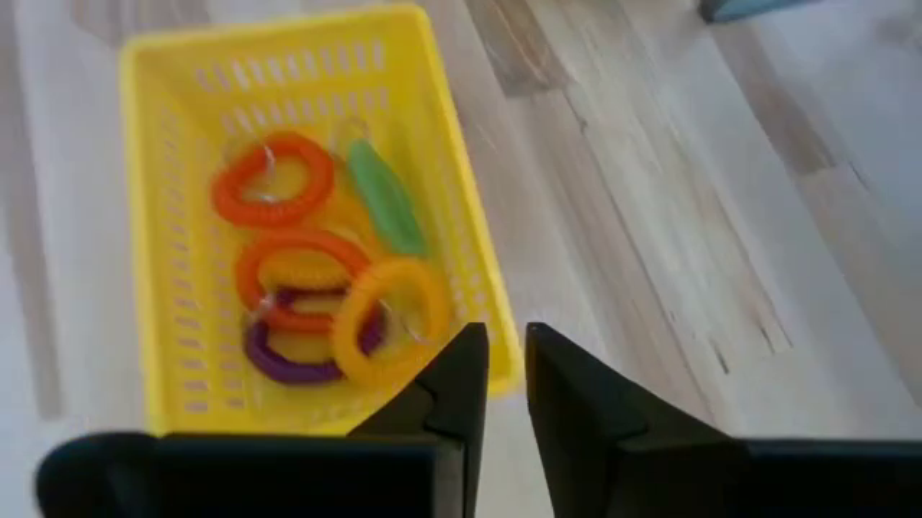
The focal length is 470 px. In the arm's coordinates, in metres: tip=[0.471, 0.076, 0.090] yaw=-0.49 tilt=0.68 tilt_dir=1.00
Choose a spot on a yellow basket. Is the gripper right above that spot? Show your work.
Yellow basket: pixel (228, 84)
Where the gripper would land: (472, 376)
Gap right in the picture ≈ -0.104 m
Gap up in the picture ≈ 0.111 m
Picture right, in the arm's axes = (cos(yaw), sin(yaw)) = (cos(-0.49), sin(-0.49)) = (0.882, -0.471)
Picture up, in the arm's axes = (-sin(yaw), cos(yaw)) = (0.471, 0.882)
Move = gap right × picture right + gap up × picture up = -0.104 × (0.882, -0.471) + 0.111 × (0.471, 0.882) = (-0.039, 0.147) m
New position = tip + move = (0.471, 0.076) + (-0.039, 0.147) = (0.432, 0.223) m
Distance to move = √((-0.039)² + 0.147²) = 0.152 m
Lined up (within 0.02 m)? 0.152 ≥ 0.02, so no
